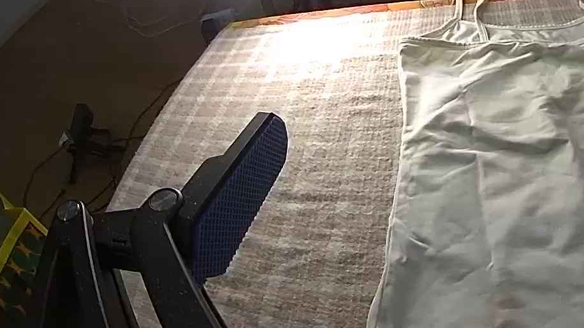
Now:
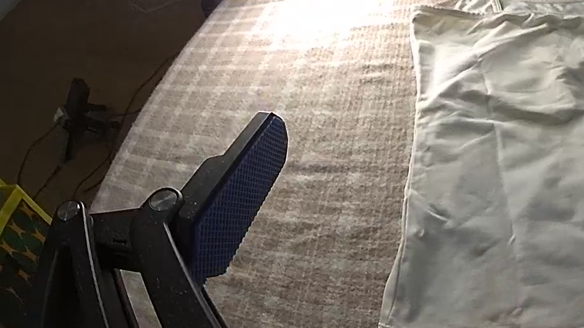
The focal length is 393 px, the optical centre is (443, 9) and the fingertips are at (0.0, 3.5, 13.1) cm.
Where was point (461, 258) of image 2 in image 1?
[441, 283]
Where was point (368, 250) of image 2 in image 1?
[355, 275]
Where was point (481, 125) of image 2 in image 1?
[463, 156]
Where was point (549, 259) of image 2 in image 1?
[526, 284]
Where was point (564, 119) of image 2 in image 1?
[545, 148]
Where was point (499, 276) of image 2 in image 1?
[477, 300]
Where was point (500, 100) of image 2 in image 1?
[483, 131]
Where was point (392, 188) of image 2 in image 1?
[378, 216]
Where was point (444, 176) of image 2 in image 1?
[426, 205]
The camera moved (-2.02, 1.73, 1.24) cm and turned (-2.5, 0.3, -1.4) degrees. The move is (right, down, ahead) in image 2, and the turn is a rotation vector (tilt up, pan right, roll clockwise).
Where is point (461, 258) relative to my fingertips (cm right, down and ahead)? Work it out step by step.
Match in image 1: (441, 283)
Lens distortion: too large to triangulate
Estimated depth ≈ 22.8 cm
Right of the camera ≈ 1.2 cm
Down from the camera ≈ 17.0 cm
From the fingertips = (right, down, depth) - fingertips = (1.2, 17.0, 22.8) - (0.0, 3.5, 13.1) = (1.2, 13.5, 9.7) cm
Would closing now pinch that exact spot? no
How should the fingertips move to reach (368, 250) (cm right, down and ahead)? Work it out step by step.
Match in image 1: (355, 275)
Lens distortion: too large to triangulate
Estimated depth ≈ 25.2 cm
Right of the camera ≈ -5.7 cm
Down from the camera ≈ 18.2 cm
From the fingertips = (right, down, depth) - fingertips = (-5.7, 18.2, 25.2) - (0.0, 3.5, 13.1) = (-5.7, 14.7, 12.1) cm
Would closing now pinch that exact spot? no
